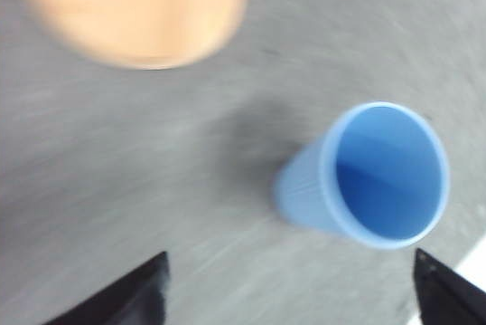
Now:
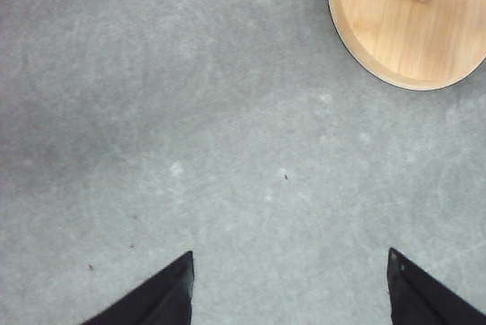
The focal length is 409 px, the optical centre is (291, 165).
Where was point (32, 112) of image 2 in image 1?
out of view
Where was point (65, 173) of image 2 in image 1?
out of view
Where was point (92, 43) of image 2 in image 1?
out of view
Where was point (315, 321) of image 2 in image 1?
out of view
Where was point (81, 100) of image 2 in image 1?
out of view
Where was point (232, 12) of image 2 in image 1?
out of view
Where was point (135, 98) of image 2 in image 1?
out of view
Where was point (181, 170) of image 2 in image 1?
out of view
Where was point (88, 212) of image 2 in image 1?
out of view
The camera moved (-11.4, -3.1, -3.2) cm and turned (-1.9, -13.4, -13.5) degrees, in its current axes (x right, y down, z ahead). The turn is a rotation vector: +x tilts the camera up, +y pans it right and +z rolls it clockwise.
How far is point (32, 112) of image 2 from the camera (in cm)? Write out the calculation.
In image 1: out of view, so can't triangulate
Depth ≈ 28.1 cm
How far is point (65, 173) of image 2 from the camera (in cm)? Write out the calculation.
In image 1: out of view, so can't triangulate
Depth ≈ 28.3 cm
